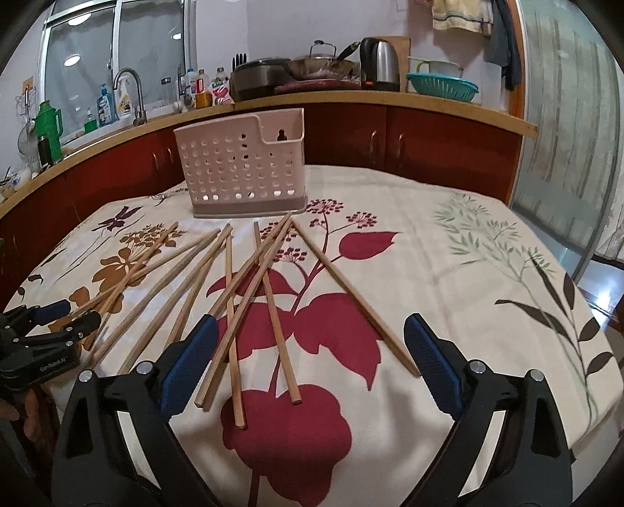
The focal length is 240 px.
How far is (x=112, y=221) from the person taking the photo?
38.8cm

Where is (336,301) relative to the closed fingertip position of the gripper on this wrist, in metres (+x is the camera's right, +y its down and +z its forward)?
(0.020, 0.007, 0.075)

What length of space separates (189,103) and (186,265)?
1332 millimetres

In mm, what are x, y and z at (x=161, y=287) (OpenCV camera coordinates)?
(-165, 39, 224)

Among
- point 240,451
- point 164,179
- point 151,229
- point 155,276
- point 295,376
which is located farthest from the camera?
point 164,179

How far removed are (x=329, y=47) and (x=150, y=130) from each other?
0.775 metres

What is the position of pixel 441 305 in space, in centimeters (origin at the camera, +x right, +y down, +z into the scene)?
(11.7, 4.9, 19.2)

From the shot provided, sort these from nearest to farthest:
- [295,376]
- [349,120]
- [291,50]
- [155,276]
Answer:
[295,376], [155,276], [349,120], [291,50]

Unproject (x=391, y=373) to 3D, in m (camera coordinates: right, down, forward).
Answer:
(0.055, 0.085, 0.147)

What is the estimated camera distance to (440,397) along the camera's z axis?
0.071 metres

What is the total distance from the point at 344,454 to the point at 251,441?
0.186ft

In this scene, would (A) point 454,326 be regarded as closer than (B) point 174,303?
Yes

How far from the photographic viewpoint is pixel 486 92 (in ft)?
1.855

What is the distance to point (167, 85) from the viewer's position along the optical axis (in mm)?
1048

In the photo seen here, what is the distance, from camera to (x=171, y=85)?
105.1cm

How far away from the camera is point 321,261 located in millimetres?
252

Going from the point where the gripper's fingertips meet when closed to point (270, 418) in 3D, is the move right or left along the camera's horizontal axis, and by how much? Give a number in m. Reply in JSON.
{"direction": "left", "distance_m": 0.028}

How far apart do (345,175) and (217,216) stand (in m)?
0.304

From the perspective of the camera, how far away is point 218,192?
324 mm

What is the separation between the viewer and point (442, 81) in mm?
600

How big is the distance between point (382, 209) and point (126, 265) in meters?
0.379

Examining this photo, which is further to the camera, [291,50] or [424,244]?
[291,50]

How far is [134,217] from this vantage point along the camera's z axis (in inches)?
15.12

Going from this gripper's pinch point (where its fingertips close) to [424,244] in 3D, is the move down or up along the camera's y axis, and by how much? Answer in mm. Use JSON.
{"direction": "up", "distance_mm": 45}

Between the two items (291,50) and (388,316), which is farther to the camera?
(291,50)

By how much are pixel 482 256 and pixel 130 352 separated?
0.390 m

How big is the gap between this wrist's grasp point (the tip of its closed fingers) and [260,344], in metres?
0.069
